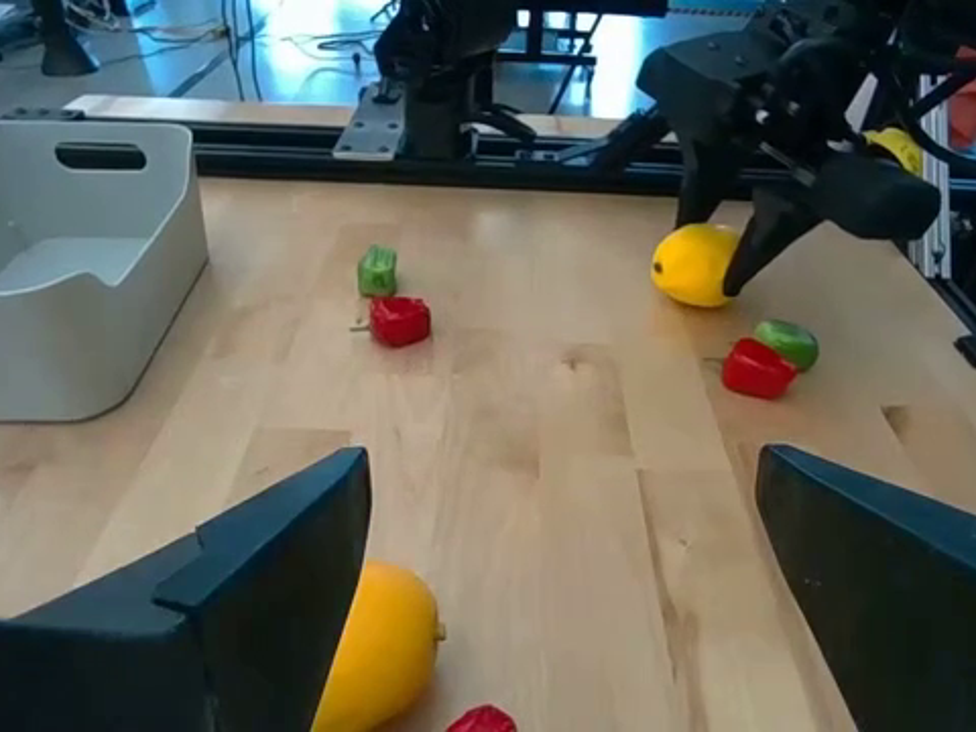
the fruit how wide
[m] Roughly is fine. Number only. 0.04
